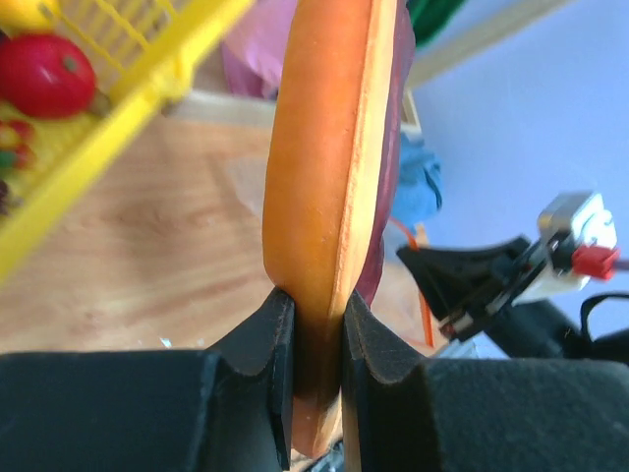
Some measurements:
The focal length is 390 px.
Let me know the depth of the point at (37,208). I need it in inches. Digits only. 7.1
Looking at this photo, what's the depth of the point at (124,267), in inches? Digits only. 16.3
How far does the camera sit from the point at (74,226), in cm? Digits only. 38.8
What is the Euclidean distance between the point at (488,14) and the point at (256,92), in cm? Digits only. 49.8
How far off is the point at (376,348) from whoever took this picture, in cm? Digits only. 8.2
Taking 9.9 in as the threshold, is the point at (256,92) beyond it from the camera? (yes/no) Yes.
